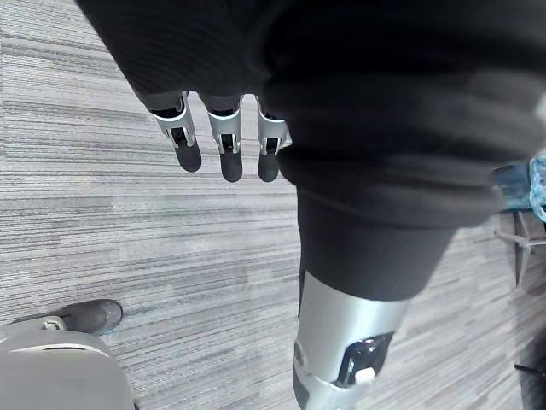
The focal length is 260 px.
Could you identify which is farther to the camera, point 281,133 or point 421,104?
point 281,133

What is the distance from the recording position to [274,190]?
0.711 metres

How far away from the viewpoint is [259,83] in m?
0.063

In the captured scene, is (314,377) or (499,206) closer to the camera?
(499,206)

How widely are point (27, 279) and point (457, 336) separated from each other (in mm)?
1382

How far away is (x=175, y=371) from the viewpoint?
1.790 feet

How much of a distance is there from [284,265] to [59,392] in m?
0.543

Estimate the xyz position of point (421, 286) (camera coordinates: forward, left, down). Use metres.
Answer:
(0.075, -0.041, 0.021)

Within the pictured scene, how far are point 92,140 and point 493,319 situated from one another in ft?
5.611

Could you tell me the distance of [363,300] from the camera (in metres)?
0.070

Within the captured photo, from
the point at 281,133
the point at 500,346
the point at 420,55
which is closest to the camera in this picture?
the point at 420,55

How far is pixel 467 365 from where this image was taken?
1.067 metres

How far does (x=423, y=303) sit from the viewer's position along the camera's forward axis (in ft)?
3.213

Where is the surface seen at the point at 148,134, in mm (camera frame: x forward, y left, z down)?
(568, 289, -173)

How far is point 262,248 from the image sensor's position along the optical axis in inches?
26.44

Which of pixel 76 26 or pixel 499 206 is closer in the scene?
pixel 499 206

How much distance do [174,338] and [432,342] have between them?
0.937 meters

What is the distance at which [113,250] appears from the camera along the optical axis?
1.686ft

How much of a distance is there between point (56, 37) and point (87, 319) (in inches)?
21.73

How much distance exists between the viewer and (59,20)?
20.15 inches

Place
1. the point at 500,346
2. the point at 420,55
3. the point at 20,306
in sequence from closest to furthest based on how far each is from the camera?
1. the point at 420,55
2. the point at 20,306
3. the point at 500,346

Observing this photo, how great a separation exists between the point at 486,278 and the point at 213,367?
134.2cm

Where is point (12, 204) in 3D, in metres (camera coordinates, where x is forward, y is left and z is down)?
(0.453, 0.472, -0.015)
